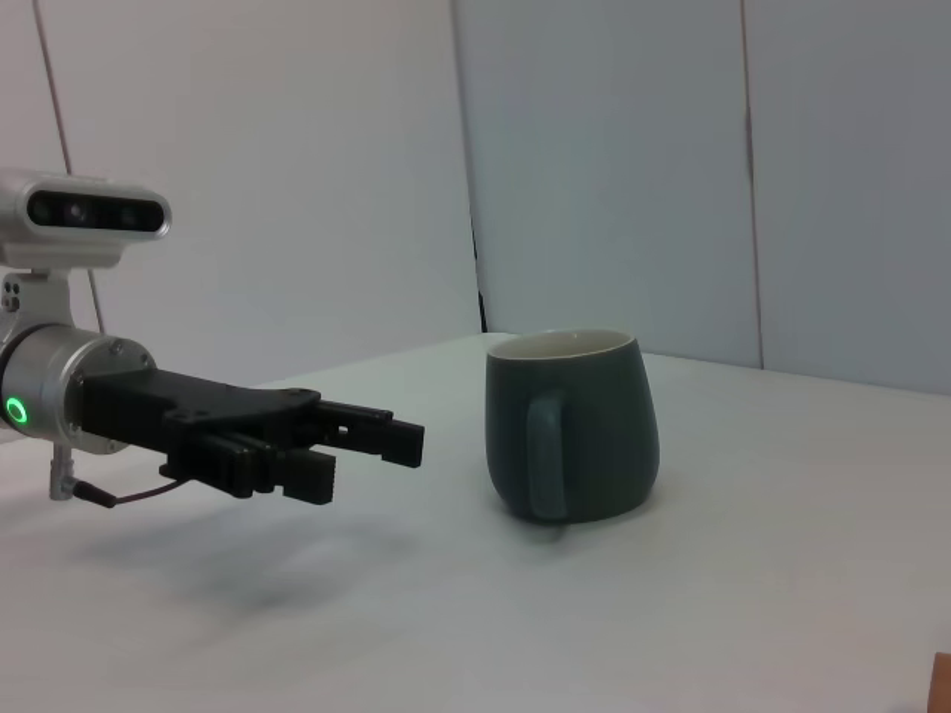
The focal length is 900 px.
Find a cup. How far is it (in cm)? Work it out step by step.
Pixel: (571, 425)
Edge pixels: (484, 434), (656, 420)
Apparent size = sqrt((656 - 484)^2 + (434 - 420)^2) = 173 px
Physical size ≈ 9.3 cm
Distance = focal length * physical size / apparent size = 900 * 9.3 / 173 = 48.4 cm
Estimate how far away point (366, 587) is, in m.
0.42
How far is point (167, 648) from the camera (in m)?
0.39
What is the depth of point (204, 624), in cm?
40.7
